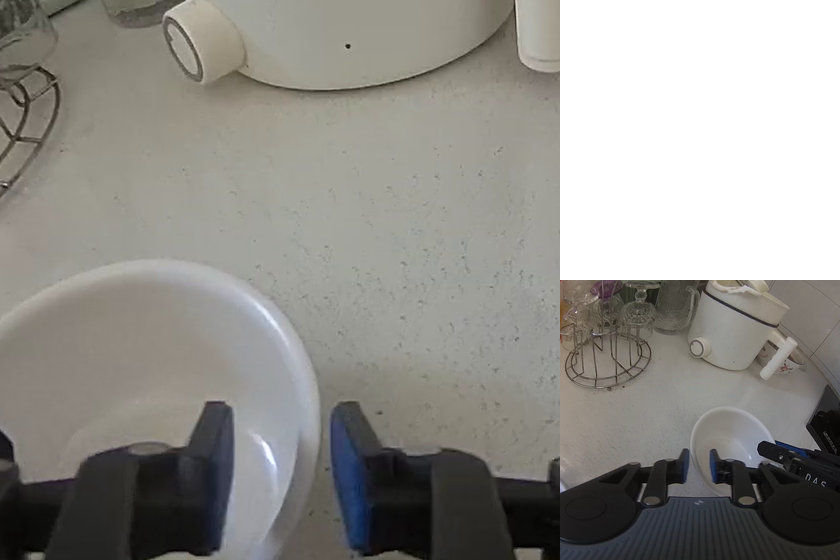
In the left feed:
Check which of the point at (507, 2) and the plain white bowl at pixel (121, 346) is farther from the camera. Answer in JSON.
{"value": "point at (507, 2)"}

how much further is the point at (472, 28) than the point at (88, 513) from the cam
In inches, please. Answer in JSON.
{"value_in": 8.3}

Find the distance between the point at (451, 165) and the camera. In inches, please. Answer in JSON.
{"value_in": 10.4}

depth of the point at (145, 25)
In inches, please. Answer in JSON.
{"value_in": 15.8}

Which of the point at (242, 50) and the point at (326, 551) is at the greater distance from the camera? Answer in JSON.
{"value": "point at (242, 50)"}

